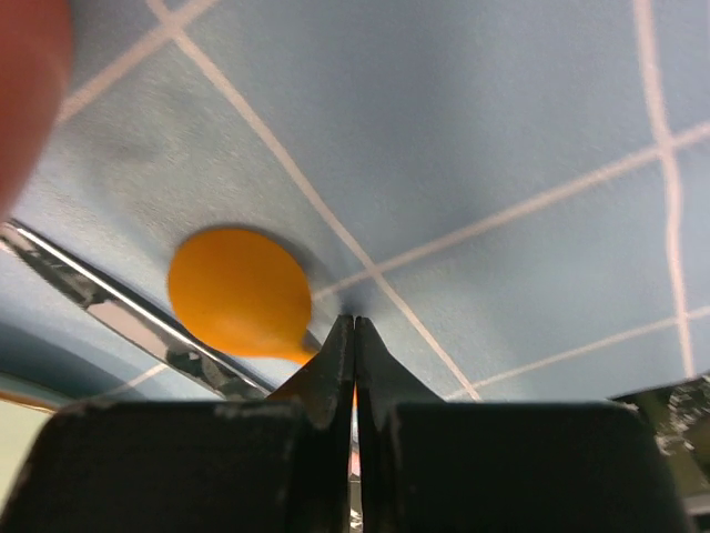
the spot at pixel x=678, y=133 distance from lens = 10.8 centimeters
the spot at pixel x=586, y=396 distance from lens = 19.5 centimeters
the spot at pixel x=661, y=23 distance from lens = 9.1 centimeters
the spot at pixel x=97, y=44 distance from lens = 8.9 centimeters
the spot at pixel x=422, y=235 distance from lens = 12.7 centimeters
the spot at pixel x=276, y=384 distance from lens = 17.6 centimeters
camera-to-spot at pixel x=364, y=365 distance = 10.1 centimeters
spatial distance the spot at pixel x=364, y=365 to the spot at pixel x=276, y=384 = 8.6 centimeters
